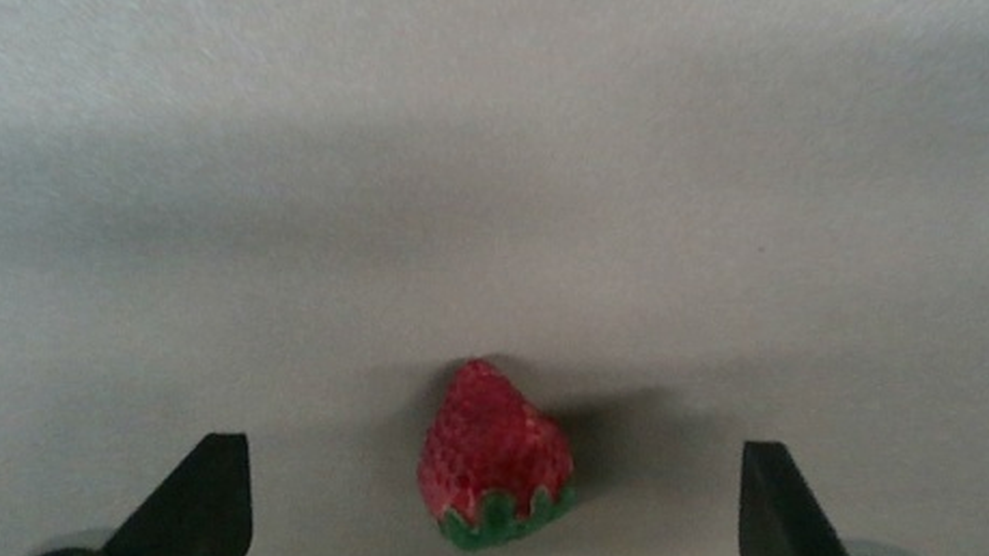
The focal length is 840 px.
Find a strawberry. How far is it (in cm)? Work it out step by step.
Location: (492, 453)
Endpoints: (434, 419), (548, 521)
Apparent size = sqrt((548 - 434)**2 + (521 - 419)**2) = 153 px
Physical size ~ 3.1 cm
Depth = focal length * physical size / apparent size = 840 * 3.1 / 153 = 17.0 cm
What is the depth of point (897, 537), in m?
0.184
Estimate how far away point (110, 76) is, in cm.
17.6
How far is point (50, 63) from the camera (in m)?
0.176
